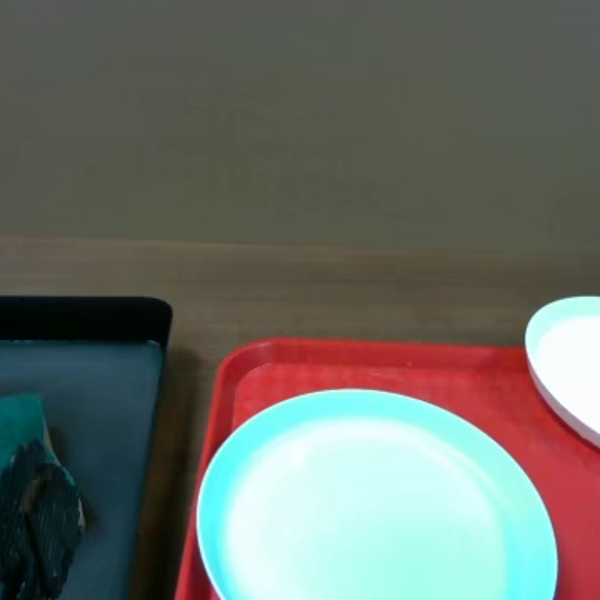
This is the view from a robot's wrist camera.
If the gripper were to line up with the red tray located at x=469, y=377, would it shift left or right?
Right
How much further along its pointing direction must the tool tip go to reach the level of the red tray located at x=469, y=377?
287 mm
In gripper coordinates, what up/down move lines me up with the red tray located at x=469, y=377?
Down by 170 mm
